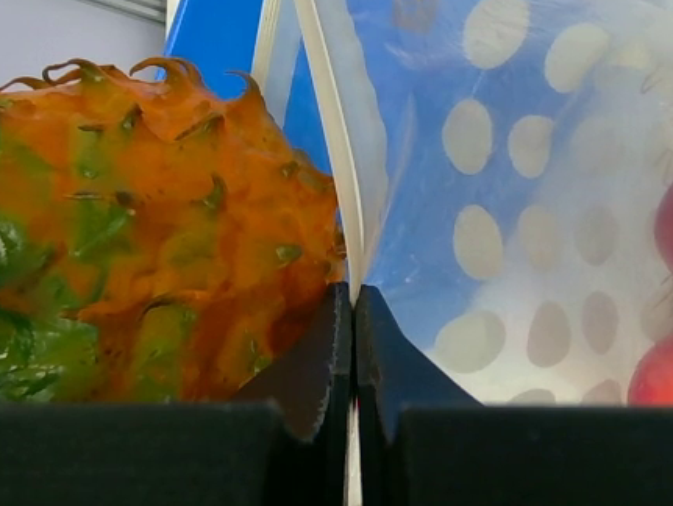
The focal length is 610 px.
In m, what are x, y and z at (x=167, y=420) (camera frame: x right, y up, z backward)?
(-0.010, -0.009, -0.036)

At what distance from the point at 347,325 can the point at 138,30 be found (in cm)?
96.1

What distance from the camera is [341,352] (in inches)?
4.05

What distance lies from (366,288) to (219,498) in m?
0.109

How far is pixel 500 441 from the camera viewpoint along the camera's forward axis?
0.034 meters

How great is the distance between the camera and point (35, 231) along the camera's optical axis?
0.122 meters

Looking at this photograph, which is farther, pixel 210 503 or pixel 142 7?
pixel 142 7

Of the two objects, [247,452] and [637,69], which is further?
[637,69]

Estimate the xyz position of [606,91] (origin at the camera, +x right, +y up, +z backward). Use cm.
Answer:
(14.3, 8.6, -31.4)

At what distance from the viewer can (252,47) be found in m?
0.601

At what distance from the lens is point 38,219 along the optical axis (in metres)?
0.123

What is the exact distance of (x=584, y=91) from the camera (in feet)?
1.037

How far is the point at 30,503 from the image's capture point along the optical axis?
3.3cm

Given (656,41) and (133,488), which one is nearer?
(133,488)

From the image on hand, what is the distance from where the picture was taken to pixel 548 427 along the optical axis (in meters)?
0.034

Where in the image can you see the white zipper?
(324,72)

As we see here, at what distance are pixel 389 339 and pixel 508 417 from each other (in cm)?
7.3
